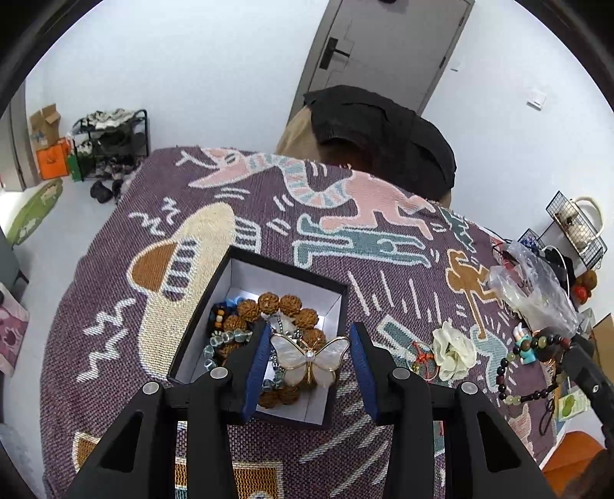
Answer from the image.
Could you work out the distance between the surface at (282, 303) and the surface at (312, 314)?

Roughly 1.0 inches.

Could you work out the distance between the surface at (165, 157) and the surface at (343, 92)?

Roughly 18.8 inches.

Could you work out the distance between the surface at (116, 308) and the surface at (276, 96)?

Roughly 61.2 inches.

If I'm looking through this camera, how far away is the surface at (312, 314)?

Roughly 7.3 inches.

Camera-to-surface at (276, 96) range?

Roughly 48.4 inches.

When you look at this picture and think about how far things are from the camera, which would you say is nearer, the surface at (309, 359) or the surface at (282, 303)?

The surface at (309, 359).

The surface at (116, 308) is less than 2.8 inches from camera, true?

No.

